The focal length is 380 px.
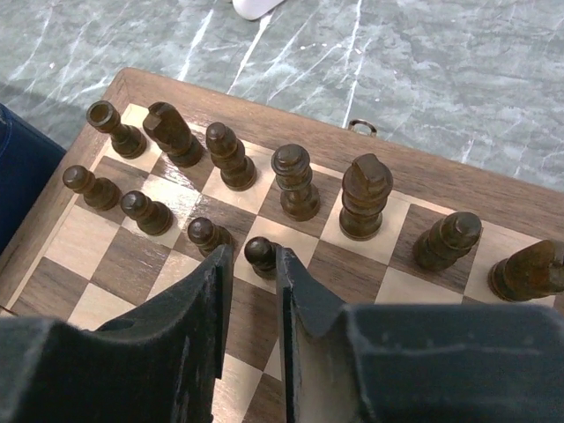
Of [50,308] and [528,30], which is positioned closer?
[50,308]

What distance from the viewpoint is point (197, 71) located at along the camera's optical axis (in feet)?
0.787

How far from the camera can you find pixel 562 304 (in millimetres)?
148

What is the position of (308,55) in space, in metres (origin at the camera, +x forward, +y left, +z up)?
(0.232, -0.016, 0.095)

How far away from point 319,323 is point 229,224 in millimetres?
108

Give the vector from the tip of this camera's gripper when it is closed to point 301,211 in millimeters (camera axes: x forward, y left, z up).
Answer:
(16, -19, 18)

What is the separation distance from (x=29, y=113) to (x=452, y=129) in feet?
0.868

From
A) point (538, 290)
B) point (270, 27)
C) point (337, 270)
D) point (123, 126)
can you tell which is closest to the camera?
point (538, 290)

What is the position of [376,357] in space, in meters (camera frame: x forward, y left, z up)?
(0.034, -0.008, -0.013)

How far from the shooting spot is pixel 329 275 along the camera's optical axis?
0.535 feet

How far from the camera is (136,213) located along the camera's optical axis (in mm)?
159

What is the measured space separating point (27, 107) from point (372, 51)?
0.750ft

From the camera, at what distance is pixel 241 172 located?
170 mm

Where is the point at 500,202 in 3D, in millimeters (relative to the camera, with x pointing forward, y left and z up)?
(164, -92, 4)

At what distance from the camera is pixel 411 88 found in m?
0.215

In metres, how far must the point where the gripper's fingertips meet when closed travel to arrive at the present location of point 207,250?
0.024

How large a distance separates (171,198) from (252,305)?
66 millimetres

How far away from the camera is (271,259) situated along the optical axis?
15.9 centimetres

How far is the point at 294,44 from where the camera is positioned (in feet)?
0.774

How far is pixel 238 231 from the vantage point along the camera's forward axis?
17.5cm

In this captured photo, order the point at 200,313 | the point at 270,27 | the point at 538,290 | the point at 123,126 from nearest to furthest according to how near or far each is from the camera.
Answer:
the point at 200,313
the point at 538,290
the point at 123,126
the point at 270,27

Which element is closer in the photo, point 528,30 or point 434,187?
point 434,187

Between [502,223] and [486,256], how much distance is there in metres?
0.016

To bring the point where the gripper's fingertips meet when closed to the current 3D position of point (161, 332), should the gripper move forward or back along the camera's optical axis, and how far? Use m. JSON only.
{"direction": "back", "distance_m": 0.081}

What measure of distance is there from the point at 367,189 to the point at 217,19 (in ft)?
0.629

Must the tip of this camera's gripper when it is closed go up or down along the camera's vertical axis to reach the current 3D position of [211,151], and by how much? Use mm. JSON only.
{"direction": "up", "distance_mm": 42}

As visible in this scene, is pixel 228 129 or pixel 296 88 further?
pixel 296 88
